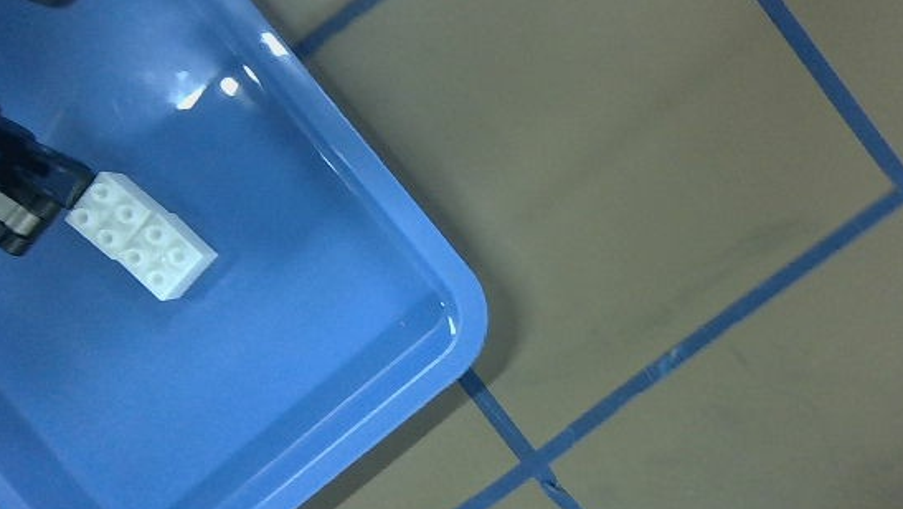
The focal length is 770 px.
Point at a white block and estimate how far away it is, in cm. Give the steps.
Location: (116, 215)
Opposite edges: (118, 261), (163, 208)
Apparent size = √((163 − 118)² + (261 − 208)²) = 70 px
True size ≈ 3.4 cm
Distance from the camera = focal length × true size / apparent size = 770 × 3.4 / 70 = 37.4 cm
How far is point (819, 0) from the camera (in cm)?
38.1
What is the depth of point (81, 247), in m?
0.402
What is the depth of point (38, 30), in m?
0.394
